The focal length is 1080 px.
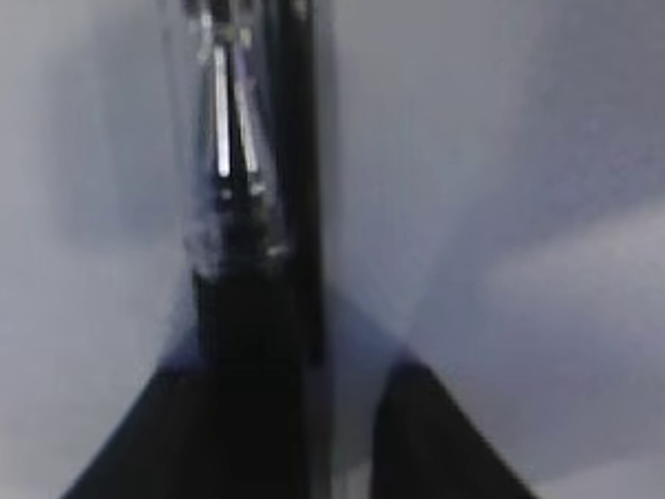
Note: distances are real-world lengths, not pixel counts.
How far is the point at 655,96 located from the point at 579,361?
3.0cm

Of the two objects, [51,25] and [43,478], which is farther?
[43,478]

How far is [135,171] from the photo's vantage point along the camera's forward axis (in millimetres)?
105

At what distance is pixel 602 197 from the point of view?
0.108 m

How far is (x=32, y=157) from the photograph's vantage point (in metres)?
0.105

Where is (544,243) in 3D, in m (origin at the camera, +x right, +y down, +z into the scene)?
(0.021, -0.001, 0.110)

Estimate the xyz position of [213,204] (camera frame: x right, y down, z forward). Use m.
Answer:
(-0.011, -0.004, 0.100)

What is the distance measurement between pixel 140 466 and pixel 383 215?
0.112ft

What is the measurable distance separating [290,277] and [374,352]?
0.016 metres

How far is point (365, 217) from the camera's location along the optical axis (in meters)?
0.109

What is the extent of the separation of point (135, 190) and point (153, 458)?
0.026 metres

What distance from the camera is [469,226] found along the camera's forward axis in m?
0.109

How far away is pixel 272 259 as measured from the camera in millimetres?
103

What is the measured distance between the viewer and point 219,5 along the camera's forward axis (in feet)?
0.302

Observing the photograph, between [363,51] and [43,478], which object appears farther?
[43,478]

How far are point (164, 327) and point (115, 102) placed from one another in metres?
0.025

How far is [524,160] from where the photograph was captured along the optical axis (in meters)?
0.106

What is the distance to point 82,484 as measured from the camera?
0.302ft

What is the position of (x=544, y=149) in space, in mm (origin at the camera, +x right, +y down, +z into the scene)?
(21, -10, 106)

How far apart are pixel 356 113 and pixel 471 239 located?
0.059 feet
